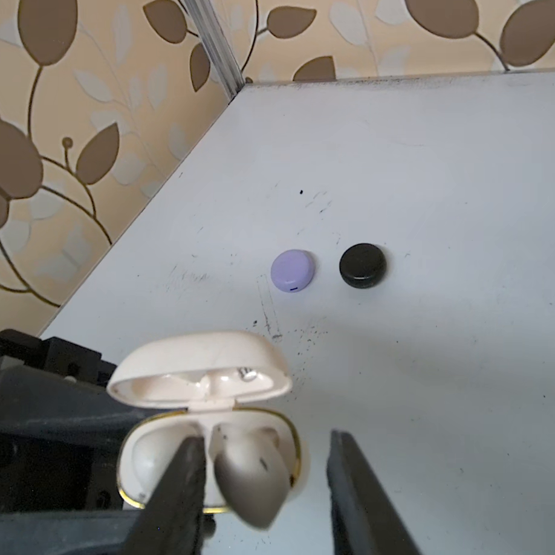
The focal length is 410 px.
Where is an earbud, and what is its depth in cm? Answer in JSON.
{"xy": [253, 479], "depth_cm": 9.6}
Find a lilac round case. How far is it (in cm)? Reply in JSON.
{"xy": [294, 267], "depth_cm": 45.7}
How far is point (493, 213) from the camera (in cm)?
42.8
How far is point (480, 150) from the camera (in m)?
0.489
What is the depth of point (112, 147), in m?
0.696
